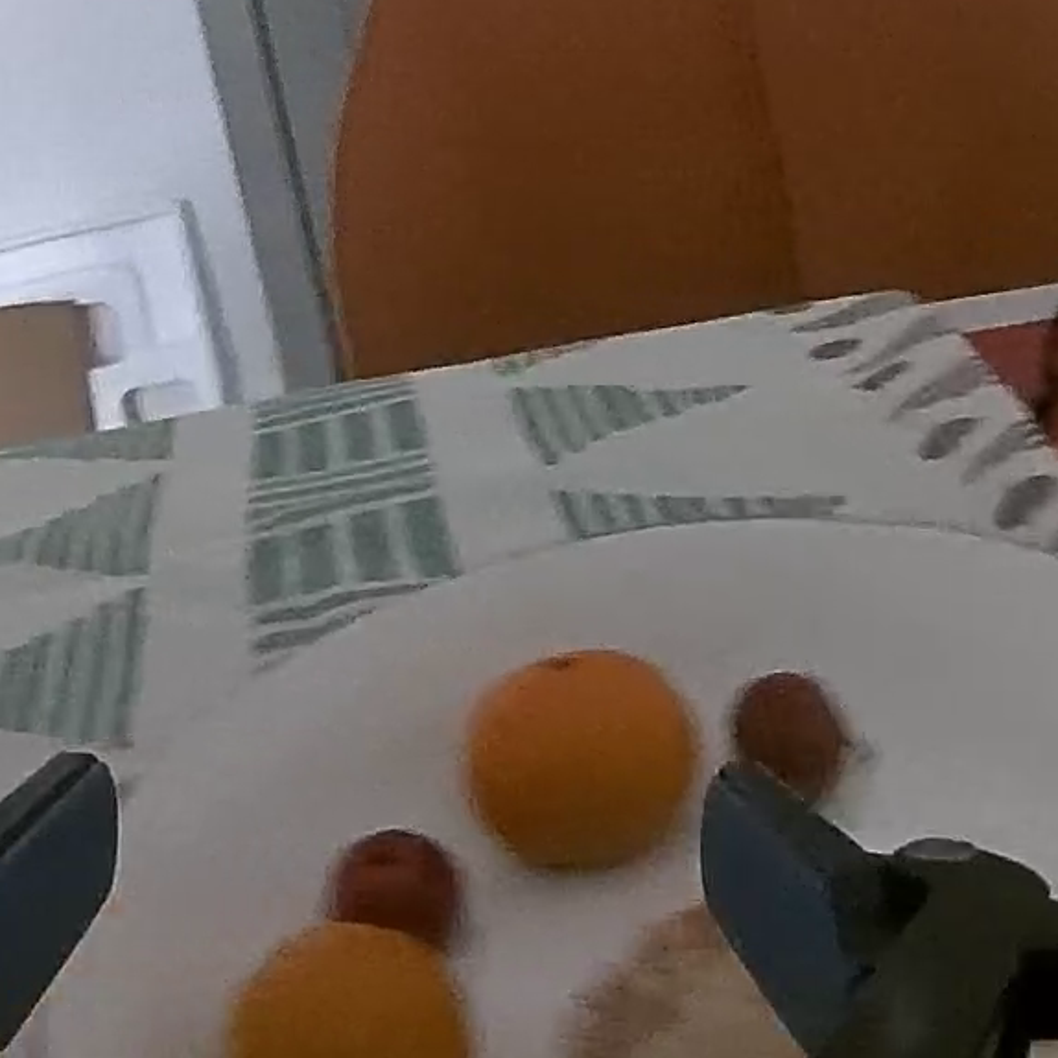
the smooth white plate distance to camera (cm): 22.8
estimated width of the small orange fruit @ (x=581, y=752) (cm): 4.2
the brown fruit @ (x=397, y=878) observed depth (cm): 22.7
